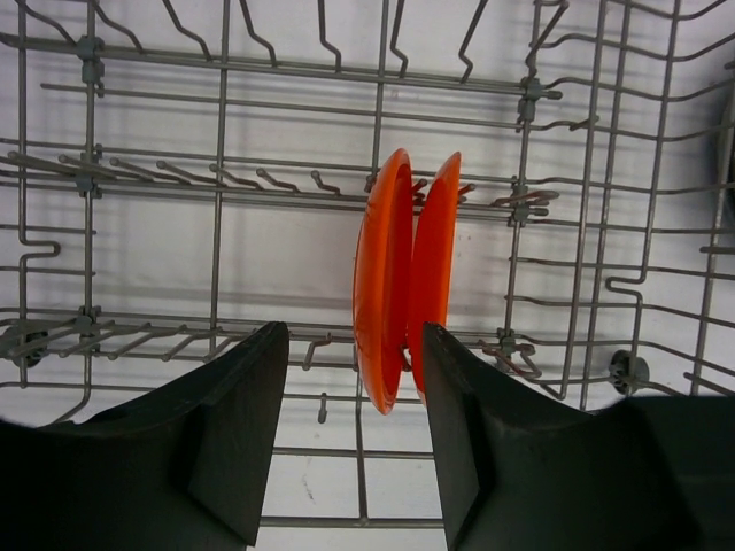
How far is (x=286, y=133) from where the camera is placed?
0.342 m

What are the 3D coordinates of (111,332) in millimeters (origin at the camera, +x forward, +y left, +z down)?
(325, 189, 37)

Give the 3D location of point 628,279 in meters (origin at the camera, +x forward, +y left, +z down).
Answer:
(0.370, -0.214, -0.001)

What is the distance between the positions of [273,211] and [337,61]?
121 millimetres

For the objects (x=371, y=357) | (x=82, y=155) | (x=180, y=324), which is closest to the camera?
(x=371, y=357)

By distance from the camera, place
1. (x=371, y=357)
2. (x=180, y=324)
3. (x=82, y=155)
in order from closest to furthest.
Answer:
(x=371, y=357) → (x=82, y=155) → (x=180, y=324)

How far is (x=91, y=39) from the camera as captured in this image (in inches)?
11.82

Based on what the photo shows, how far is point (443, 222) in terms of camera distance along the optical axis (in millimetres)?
196

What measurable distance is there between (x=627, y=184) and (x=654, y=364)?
15.7 centimetres

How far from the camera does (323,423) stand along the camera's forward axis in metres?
0.352

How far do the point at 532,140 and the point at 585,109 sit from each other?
0.046 m

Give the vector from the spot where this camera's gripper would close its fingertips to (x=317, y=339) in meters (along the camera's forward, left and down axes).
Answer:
(0.208, 0.037, 0.030)

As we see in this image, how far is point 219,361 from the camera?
0.349 ft

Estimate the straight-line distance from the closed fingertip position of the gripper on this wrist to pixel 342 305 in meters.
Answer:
0.214

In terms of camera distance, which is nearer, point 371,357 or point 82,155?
point 371,357

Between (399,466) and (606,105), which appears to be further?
(399,466)

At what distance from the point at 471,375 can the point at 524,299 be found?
284mm

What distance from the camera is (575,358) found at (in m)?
0.373

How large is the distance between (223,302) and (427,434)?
20.2cm

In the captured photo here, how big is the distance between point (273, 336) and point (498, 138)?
0.285 m

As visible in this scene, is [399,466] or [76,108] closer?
[76,108]

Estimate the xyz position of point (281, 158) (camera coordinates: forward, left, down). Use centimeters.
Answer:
(34.5, 6.8, -9.4)

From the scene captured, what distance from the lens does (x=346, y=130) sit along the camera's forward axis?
344mm

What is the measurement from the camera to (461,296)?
0.366 meters

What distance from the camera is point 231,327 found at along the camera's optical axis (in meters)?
0.358

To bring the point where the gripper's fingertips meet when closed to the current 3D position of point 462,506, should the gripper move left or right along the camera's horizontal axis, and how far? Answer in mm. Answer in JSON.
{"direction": "right", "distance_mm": 23}

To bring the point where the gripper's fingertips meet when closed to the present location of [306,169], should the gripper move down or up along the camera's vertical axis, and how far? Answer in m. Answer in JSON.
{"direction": "up", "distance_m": 0.103}
